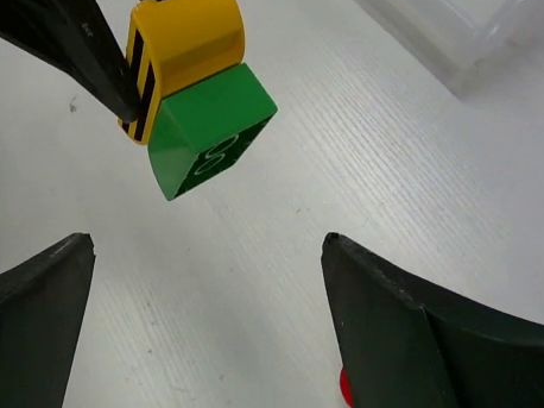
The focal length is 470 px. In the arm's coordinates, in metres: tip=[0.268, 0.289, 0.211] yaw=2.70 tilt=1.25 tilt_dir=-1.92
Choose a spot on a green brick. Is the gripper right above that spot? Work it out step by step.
Green brick: pixel (207, 123)
Spot straight below the gripper: (295, 311)
Gap right in the image ≈ 0.009 m, after correcting for the viewing angle (in raw pixels, the point is left of the landing spot)
Gap up in the image ≈ 0.028 m
Image right, in the arm's axes = (cos(yaw), sin(yaw)) = (cos(2.70), sin(2.70)) = (-0.904, 0.427)
Image up, in the arm's axes = (-sin(yaw), cos(yaw)) = (-0.427, -0.904)
Move = gap right × image right + gap up × image up = 0.009 × (-0.904, 0.427) + 0.028 × (-0.427, -0.904) = (-0.020, -0.021) m
New position = tip + move = (0.268, 0.289) + (-0.020, -0.021) = (0.248, 0.268) m
Distance to move = √((-0.020)² + (-0.021)²) = 0.029 m
Lined up (within 0.02 m)? 0.029 ≥ 0.02, so no
